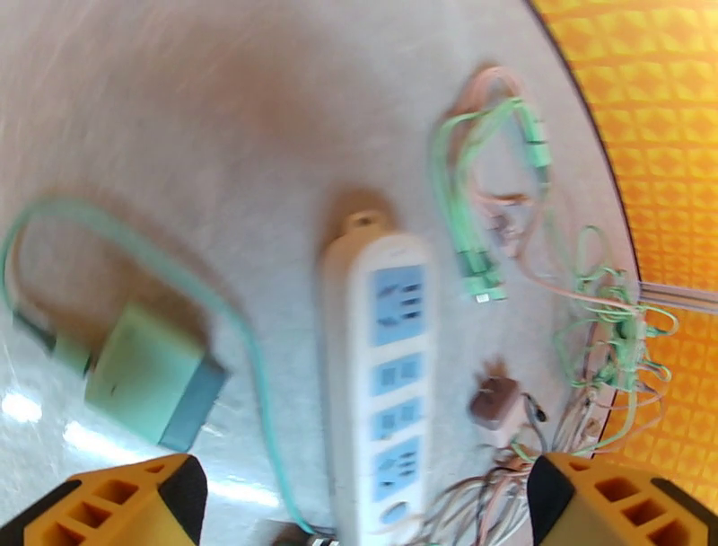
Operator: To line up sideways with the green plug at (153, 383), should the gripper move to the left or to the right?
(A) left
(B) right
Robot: A
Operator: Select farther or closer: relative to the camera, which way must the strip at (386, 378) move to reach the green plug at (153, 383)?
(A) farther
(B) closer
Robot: B
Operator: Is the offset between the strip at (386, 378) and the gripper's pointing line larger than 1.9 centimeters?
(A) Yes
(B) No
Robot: A
